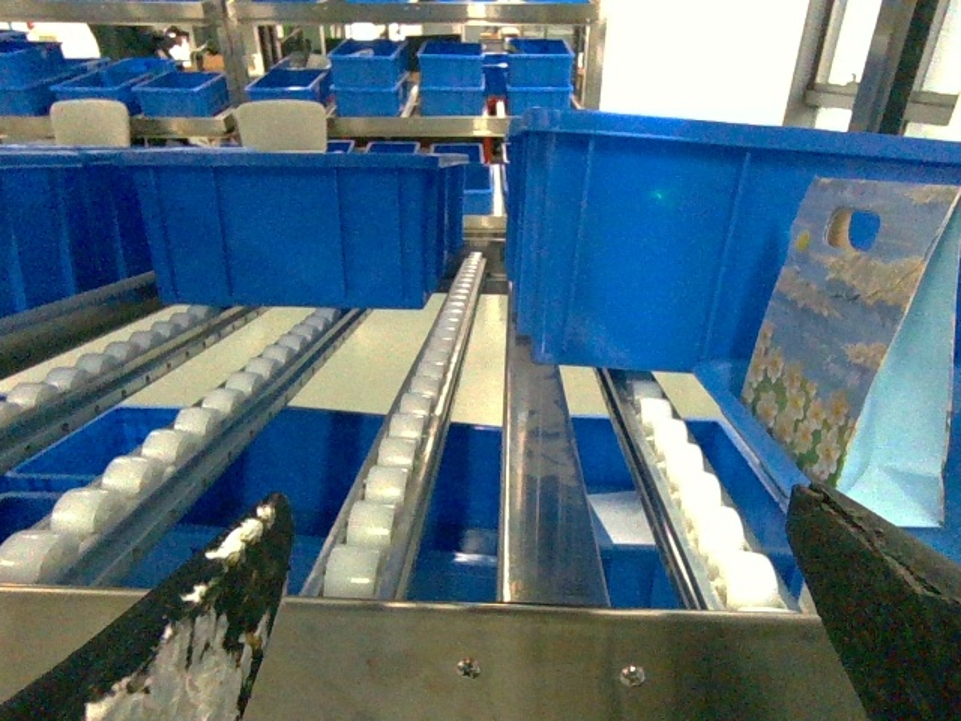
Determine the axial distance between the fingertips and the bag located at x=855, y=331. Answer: roughly 6.9 in
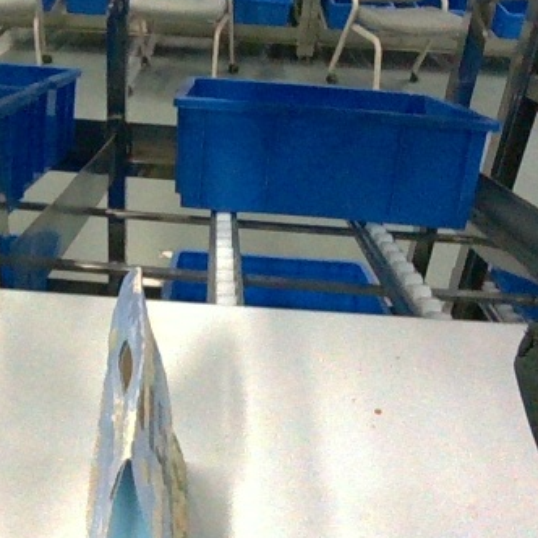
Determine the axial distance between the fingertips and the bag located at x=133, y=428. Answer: roughly 4.0 in
